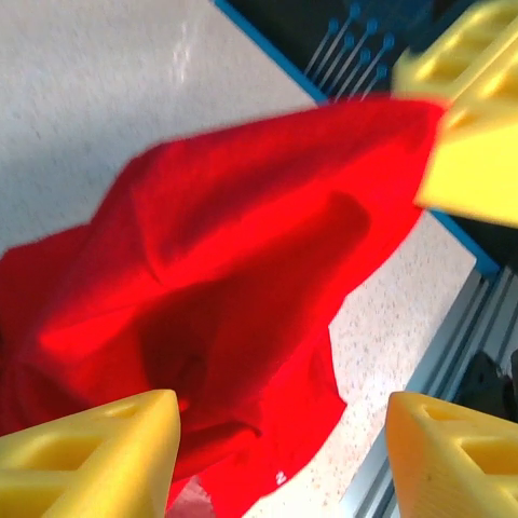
vertical offset of the red cloth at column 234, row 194 from the tool axis in the tool frame? 0.040 m up
Should the TCP slide left or right to align with the red cloth? Left
Along the tool's pointing axis, how far past the tip is the red cloth? 0.031 m
